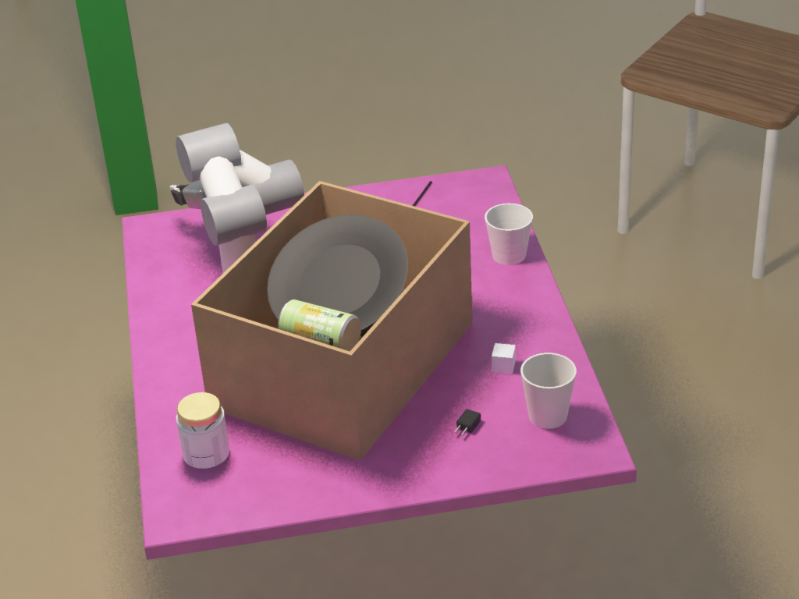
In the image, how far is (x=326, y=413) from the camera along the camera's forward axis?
2597mm

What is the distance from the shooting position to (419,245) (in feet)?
9.326

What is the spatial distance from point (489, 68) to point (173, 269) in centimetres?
211.6

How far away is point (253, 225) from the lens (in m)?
2.843

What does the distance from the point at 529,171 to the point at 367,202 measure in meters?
1.700

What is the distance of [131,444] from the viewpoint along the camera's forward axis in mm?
3661

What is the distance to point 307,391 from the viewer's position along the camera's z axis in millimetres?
2590

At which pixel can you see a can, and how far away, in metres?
[321,324], 2.586 metres

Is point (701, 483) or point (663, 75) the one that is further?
point (663, 75)

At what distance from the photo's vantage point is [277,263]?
276.1 centimetres

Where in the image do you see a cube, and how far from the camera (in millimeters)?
(503, 358), 2759 millimeters

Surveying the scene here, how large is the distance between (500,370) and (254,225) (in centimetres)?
50.0

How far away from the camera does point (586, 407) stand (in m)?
2.698

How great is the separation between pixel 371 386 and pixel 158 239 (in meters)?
0.754

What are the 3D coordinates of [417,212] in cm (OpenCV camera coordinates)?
(3.0, -15.0, 280.2)

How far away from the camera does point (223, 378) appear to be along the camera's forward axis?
2678 mm

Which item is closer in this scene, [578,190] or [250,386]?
[250,386]

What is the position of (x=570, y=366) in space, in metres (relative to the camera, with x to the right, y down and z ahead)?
(0.279, 0.110, 2.642)

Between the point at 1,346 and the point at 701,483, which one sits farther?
the point at 1,346
